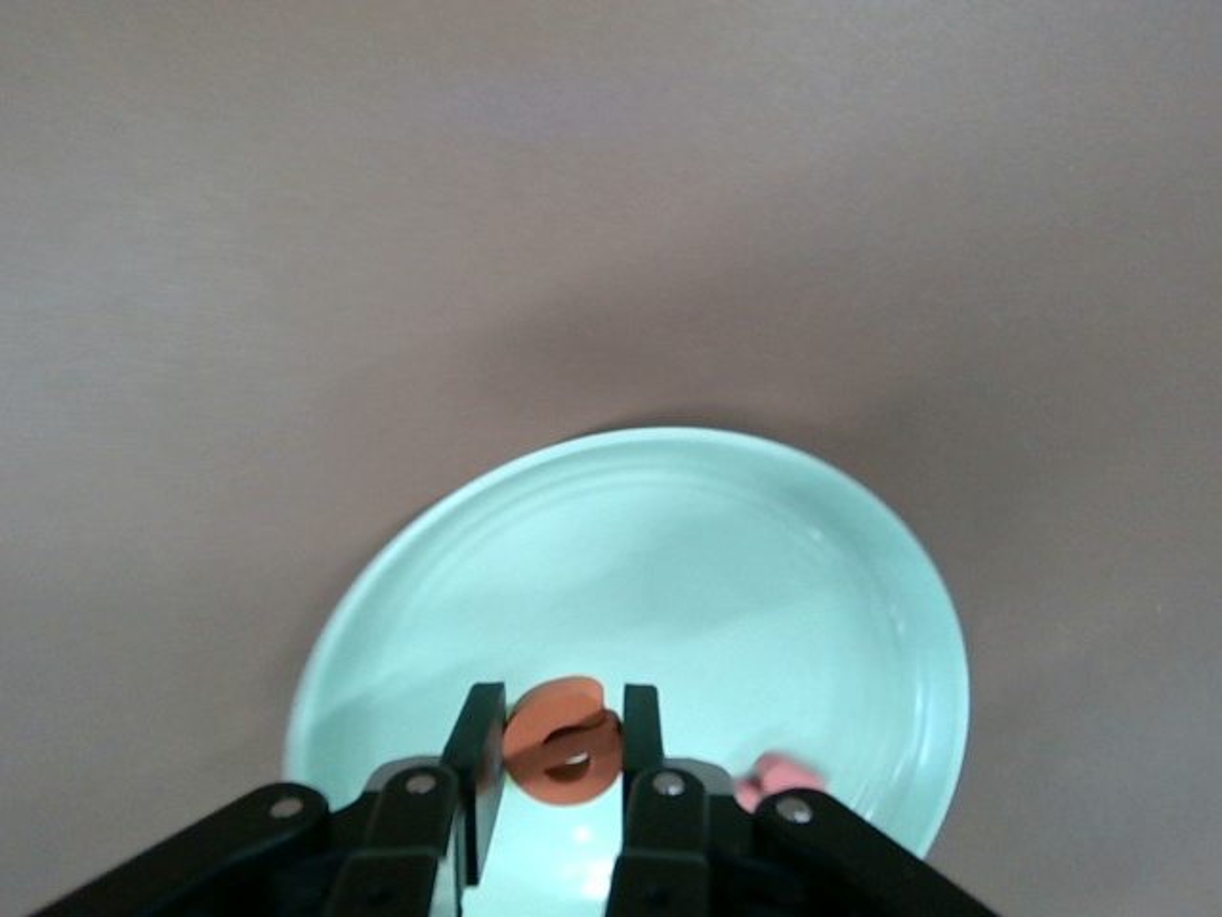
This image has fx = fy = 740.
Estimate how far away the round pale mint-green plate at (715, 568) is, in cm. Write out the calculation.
Actual size ≈ 17.8 cm
Edge pixels: (342, 602), (963, 653)
Apparent size = √((963 − 342)² + (653 − 602)²) = 623 px
Depth = focal length × actual size ÷ apparent size = 740 × 17.8 ÷ 623 = 21.1 cm
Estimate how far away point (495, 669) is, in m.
0.22
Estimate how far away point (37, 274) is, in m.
0.19
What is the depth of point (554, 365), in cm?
21.0
